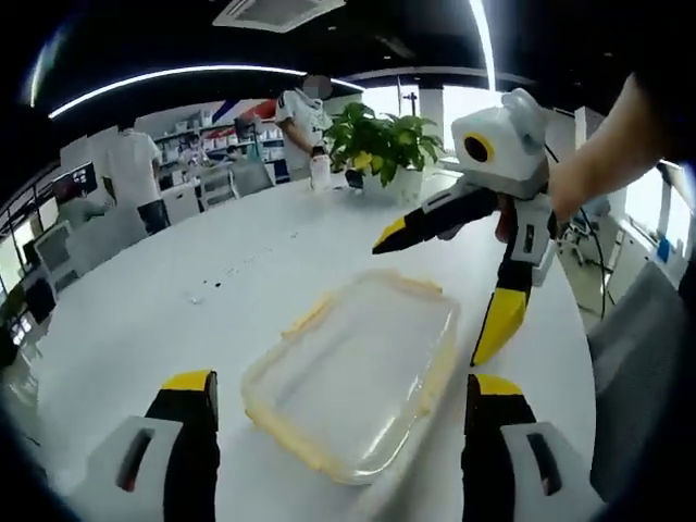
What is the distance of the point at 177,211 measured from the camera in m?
2.153

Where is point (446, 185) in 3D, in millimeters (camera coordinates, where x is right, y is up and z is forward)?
(509, 419, 1017)

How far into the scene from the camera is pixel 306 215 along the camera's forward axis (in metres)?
0.629

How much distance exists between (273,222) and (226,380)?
479mm

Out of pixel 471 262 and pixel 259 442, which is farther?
pixel 471 262

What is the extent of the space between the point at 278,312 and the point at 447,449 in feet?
0.837

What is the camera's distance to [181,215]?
2200mm

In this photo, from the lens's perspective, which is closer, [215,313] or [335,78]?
[215,313]

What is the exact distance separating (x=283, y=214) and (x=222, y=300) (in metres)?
0.402

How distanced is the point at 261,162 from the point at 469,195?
8.233 ft

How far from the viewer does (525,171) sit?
0.116 meters

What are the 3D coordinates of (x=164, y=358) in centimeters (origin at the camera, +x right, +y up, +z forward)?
(-23.2, -11.5, 21.4)

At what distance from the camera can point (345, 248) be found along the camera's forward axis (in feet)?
1.469

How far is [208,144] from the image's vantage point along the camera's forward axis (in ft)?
13.345

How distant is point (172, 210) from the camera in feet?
6.872

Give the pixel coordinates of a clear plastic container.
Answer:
(353, 375)

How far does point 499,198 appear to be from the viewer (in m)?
0.171

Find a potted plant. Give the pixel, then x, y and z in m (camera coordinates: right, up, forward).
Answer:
(383,147), at (0.112, 0.350, 0.590)

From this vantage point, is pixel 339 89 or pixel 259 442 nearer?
pixel 259 442
